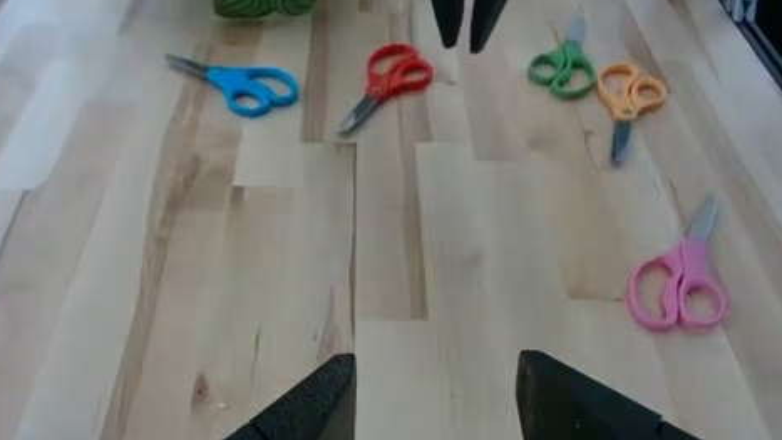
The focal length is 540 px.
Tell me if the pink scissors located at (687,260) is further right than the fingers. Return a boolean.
true
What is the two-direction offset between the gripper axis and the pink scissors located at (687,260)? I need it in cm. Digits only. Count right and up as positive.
[18.0, -5.1]
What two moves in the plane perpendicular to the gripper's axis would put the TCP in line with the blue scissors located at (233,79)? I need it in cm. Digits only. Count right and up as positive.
[-13.8, 5.8]
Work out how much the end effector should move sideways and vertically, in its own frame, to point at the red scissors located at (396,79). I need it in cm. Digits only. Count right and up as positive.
[-0.5, 5.8]
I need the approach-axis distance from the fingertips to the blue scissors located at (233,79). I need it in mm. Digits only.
376
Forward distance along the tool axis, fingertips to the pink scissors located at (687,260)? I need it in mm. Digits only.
232
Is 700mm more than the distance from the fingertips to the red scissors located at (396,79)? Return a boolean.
true
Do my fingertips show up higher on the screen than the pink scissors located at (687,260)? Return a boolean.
false
